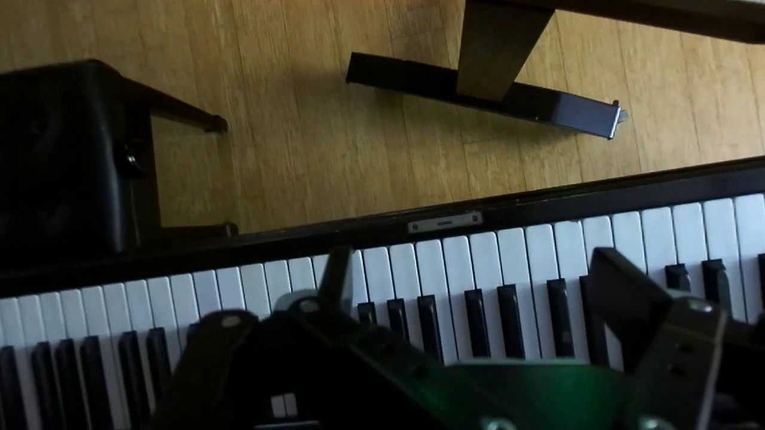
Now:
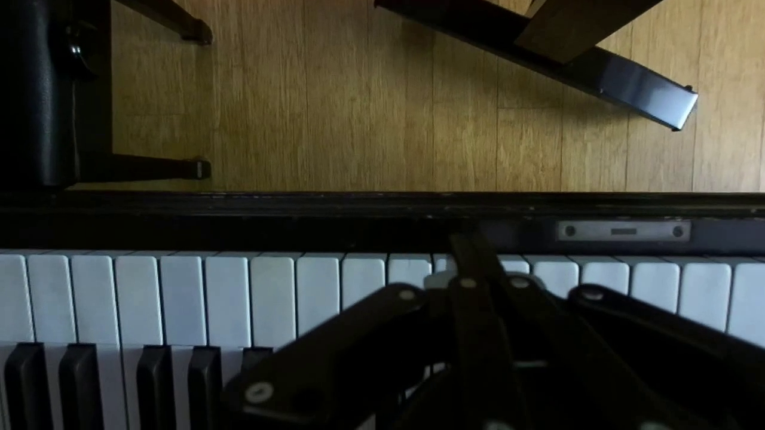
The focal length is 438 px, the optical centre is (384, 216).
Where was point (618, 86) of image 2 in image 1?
[550, 112]
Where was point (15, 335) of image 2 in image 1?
[122, 329]
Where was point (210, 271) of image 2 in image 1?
[220, 278]
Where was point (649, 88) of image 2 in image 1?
[576, 108]
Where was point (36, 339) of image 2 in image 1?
[133, 330]
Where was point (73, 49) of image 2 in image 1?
[129, 158]
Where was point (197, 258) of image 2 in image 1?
[212, 271]
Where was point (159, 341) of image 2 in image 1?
[198, 321]
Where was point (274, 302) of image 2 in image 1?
[255, 290]
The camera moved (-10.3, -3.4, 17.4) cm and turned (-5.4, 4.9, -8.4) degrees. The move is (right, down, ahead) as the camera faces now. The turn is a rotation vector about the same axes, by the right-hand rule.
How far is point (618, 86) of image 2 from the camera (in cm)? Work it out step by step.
Same point in image 1: (550, 112)
Lens distortion: small
With the camera's turn undone = (550, 112) rotated by (5.4, -4.9, 8.4) degrees = (528, 94)
Parallax in x = 528 - 618 = -90 px
Pixels from centre = 528 - 384 = 144 px
Depth = (focal length * move right - pixels from centre * move ahead) / parallax = (438 * (-10.3) - 144 * 17.4) / (-90) = (-4511.4 - 2505.6) / (-90) = -7017 / (-90) = 78.0 cm
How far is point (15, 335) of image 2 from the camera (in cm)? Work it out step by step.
Same point in image 1: (122, 329)
Lens distortion: small
With the camera's turn undone = (122, 329) rotated by (5.4, -4.9, 8.4) degrees = (62, 248)
Parallax in y = 248 - 335 = -87 px
Pixels from centre = 248 - 216 = 32 px
Depth = (focal length * move down - pixels from centre * move ahead) / parallax = (438 * (-3.4) - 32 * 17.4) / (-87) = (-1489.2 - 556.8) / (-87) = -2046 / (-87) = 23.5 cm
